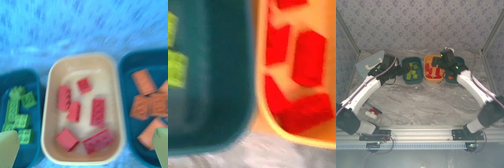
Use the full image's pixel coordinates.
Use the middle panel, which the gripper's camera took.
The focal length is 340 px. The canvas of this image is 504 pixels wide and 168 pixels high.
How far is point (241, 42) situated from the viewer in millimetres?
317

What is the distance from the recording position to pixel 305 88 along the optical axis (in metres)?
0.436

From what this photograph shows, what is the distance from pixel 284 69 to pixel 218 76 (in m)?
0.111

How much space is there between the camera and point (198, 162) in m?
0.338

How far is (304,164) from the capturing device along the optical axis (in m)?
0.425

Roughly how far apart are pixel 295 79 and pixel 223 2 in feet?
0.447

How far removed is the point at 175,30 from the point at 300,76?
16.2cm

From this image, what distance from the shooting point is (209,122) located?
1.103ft

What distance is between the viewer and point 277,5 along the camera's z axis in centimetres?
42.9

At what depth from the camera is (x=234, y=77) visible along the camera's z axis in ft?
1.049

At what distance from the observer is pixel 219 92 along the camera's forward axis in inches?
13.16

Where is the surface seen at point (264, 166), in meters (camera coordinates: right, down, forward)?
(0.013, 0.091, 0.389)

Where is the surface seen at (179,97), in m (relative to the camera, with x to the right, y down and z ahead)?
(-0.071, 0.014, 0.331)

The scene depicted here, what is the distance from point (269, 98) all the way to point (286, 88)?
63mm

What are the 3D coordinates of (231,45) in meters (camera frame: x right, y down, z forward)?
(-0.020, -0.037, 0.326)

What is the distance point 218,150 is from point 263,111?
0.189ft

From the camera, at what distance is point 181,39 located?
34.1 cm
